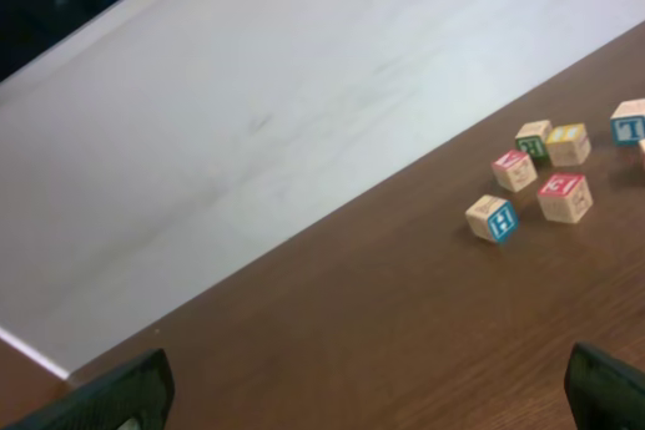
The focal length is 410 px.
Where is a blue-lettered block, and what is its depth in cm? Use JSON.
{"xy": [638, 116], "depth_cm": 37.0}
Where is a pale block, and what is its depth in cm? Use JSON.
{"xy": [513, 167], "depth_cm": 41.1}
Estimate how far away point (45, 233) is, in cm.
57.2
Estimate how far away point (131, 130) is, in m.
0.535
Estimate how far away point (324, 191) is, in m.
0.620
